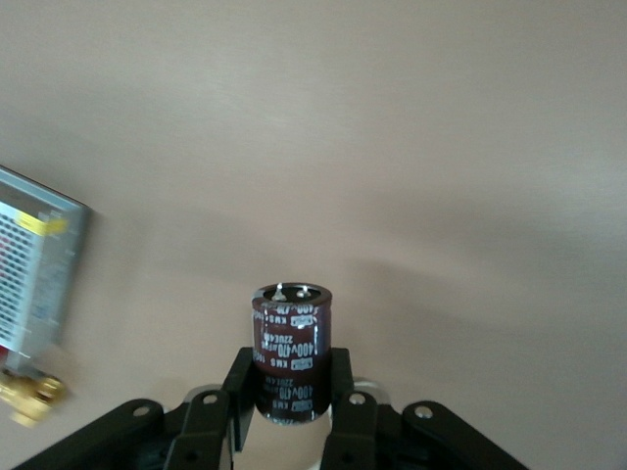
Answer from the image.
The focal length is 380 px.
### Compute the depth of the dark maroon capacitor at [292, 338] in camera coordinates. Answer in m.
Roughly 0.140 m.

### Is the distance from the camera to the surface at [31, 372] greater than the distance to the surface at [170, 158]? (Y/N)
Y.

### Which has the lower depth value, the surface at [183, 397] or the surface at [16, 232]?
Pretty sure it's the surface at [16, 232].

